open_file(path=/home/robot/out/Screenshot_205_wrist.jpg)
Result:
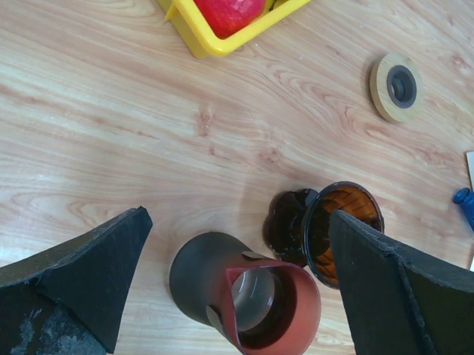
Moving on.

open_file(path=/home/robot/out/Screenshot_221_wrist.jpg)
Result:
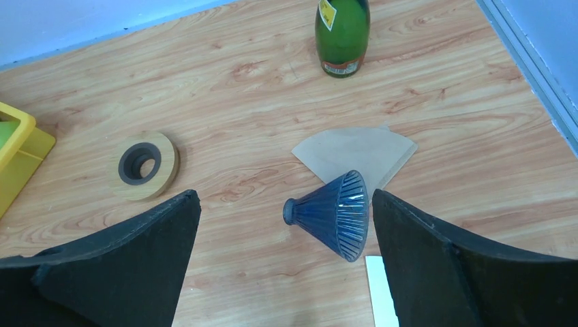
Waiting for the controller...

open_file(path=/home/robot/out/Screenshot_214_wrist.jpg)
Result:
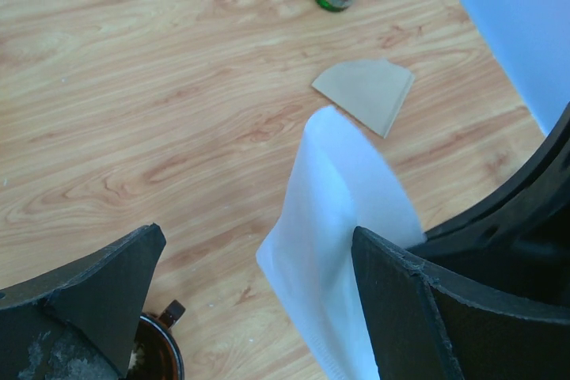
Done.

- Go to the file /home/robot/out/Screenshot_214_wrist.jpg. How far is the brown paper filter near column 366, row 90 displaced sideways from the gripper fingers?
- 0.147 m right.
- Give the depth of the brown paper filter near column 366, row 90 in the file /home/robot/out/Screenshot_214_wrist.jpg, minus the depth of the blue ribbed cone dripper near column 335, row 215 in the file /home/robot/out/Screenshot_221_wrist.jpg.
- 0.170 m.
